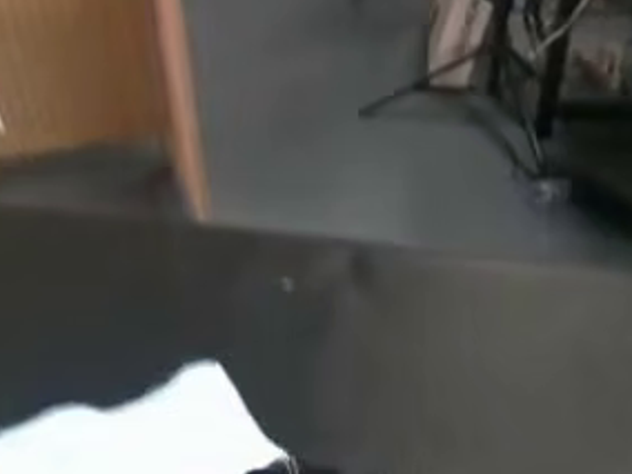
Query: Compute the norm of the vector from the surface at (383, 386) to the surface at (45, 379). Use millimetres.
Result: 135 millimeters
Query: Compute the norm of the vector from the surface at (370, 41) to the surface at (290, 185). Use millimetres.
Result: 1039 millimeters
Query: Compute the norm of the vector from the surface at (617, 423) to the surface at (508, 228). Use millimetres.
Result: 1587 millimeters
